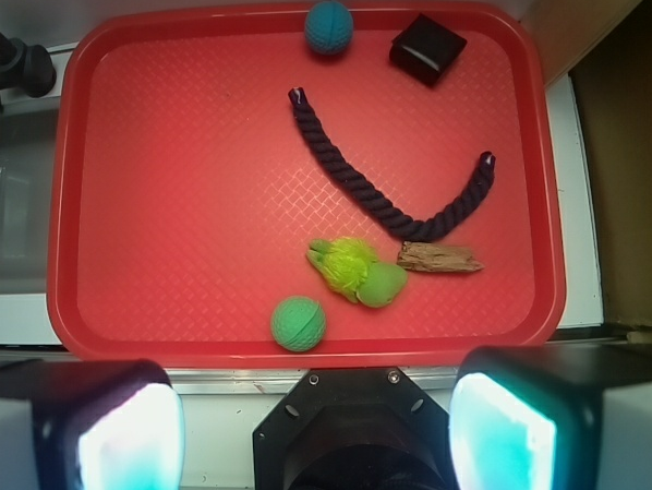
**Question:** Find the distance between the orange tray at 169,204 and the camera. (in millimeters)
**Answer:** 301 mm.

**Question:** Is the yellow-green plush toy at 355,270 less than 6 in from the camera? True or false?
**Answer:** False.

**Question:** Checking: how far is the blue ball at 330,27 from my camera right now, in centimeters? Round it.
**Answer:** 30 cm.

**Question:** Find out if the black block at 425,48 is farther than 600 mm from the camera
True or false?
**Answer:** False.

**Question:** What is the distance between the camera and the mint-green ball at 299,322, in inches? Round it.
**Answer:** 10 in.

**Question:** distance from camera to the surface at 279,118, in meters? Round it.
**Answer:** 0.31 m.

